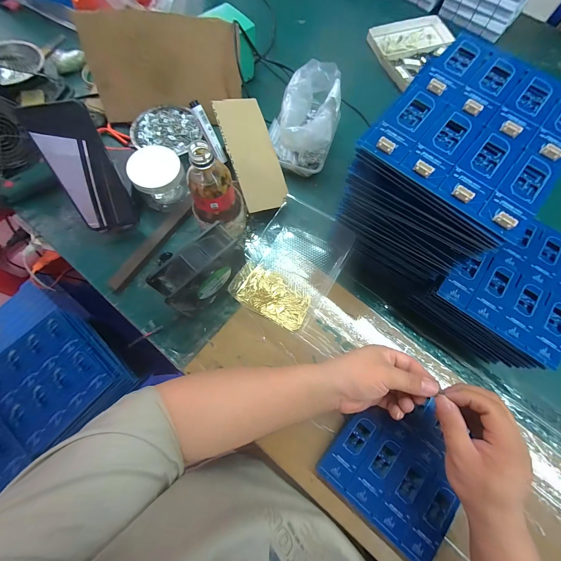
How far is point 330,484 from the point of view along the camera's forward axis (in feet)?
1.083

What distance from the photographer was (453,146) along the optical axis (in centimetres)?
25.1

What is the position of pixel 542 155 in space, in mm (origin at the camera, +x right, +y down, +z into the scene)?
(247, -118, 244)

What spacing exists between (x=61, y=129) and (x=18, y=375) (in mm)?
441

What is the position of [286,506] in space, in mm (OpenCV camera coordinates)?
(7, 265, 304)

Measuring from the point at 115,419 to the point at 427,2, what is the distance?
1071mm

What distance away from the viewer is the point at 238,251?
0.361 m

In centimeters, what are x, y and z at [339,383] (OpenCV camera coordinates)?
(6.9, 12.1, 30.2)

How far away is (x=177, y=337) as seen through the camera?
0.398 meters

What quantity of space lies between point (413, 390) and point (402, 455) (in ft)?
0.392

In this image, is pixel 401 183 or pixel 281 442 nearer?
pixel 401 183

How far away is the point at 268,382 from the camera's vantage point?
323 millimetres

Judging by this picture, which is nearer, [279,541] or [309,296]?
[279,541]

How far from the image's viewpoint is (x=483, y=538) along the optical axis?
0.249m

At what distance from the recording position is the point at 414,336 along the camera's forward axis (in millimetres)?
415

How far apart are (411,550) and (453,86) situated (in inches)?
20.64

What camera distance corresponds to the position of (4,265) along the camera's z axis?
1.124 meters

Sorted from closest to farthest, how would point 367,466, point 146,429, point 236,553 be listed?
point 236,553, point 146,429, point 367,466

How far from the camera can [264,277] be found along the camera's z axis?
42.6 cm

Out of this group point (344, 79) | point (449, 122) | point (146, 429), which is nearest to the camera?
point (449, 122)

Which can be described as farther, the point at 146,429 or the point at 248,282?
the point at 248,282

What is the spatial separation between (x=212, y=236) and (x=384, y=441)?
355 mm

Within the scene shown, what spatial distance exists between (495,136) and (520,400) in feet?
1.250
